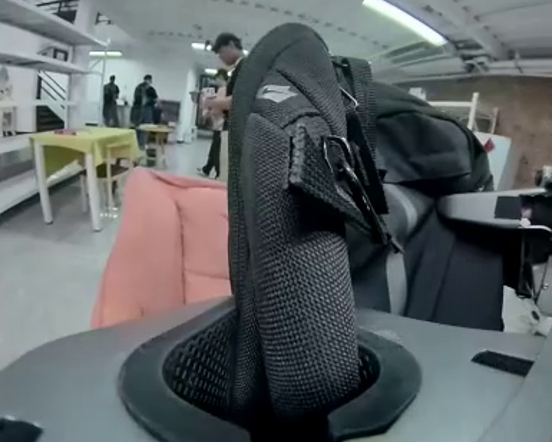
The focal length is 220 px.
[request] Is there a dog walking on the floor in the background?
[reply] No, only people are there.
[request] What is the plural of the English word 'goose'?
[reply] Geese
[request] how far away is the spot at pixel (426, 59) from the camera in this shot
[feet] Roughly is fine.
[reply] roughly 9 feet
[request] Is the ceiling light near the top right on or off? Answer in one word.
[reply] On
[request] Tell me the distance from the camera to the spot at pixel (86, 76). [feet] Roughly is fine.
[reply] roughly 7 feet
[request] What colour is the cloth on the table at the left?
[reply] The cloth on the table is yellow-green.
